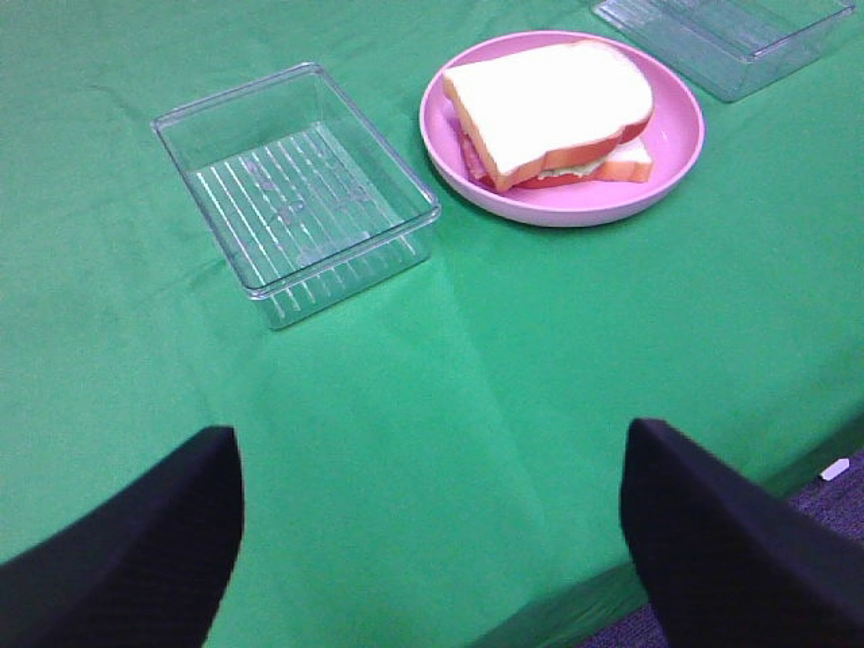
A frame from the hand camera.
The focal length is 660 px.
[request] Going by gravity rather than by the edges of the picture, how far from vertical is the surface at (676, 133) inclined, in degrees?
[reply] Approx. 50°.
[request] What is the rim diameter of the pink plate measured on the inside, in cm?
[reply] Approx. 20 cm.
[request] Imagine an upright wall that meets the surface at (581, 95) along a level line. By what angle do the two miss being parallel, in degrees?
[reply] Approx. 87°.
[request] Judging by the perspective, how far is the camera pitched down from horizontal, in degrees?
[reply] Approx. 55°.
